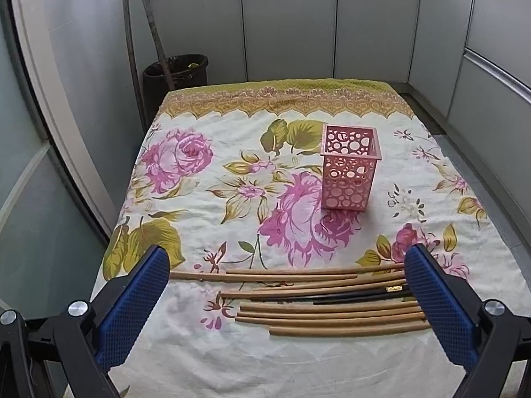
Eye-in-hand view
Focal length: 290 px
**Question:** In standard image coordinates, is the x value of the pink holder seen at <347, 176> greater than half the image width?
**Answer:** Yes.

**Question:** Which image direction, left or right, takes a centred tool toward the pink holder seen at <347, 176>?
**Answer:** Right.

